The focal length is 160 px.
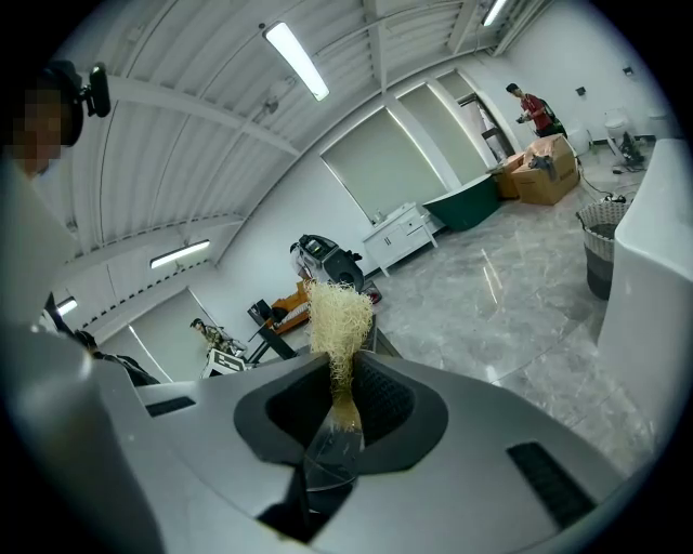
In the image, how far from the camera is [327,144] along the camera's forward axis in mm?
2629

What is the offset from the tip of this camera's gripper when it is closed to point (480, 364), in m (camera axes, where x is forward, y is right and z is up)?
(0.614, 0.786, -0.473)

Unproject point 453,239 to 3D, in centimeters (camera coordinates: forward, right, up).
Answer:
(222.8, 164.4, 52.4)

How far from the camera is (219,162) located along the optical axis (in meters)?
1.664

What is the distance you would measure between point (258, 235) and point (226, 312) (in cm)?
228.8

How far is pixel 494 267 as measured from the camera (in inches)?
48.07

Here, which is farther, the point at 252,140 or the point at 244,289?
the point at 244,289

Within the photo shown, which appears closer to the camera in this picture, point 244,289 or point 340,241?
point 340,241

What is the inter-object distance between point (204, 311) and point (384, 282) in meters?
4.465

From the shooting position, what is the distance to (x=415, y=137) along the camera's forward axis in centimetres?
225.1

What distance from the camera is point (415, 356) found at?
1099 millimetres

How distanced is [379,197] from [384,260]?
4.010 ft

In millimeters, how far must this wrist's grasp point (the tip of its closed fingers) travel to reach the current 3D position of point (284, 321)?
3674

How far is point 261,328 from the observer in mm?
579

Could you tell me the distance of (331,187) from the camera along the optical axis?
2.924m

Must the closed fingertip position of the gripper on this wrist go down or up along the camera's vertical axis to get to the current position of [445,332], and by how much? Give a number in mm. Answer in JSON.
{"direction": "down", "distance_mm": 396}

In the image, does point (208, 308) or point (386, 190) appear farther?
point (208, 308)

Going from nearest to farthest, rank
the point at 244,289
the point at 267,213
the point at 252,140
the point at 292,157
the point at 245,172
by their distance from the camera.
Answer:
the point at 252,140, the point at 245,172, the point at 292,157, the point at 267,213, the point at 244,289

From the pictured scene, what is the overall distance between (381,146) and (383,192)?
857mm

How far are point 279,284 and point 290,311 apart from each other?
0.744 metres

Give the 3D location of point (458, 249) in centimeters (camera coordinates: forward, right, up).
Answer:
(190.8, 148.8, 32.2)

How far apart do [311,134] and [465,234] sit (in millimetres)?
3053

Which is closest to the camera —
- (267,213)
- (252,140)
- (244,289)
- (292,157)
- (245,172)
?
(252,140)

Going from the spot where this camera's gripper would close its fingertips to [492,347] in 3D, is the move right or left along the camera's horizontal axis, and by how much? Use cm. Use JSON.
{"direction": "right", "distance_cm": 89.1}

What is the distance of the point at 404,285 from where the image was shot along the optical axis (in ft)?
7.055

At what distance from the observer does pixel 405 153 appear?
2468 mm

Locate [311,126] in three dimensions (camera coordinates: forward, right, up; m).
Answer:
(2.228, -0.599, 2.556)
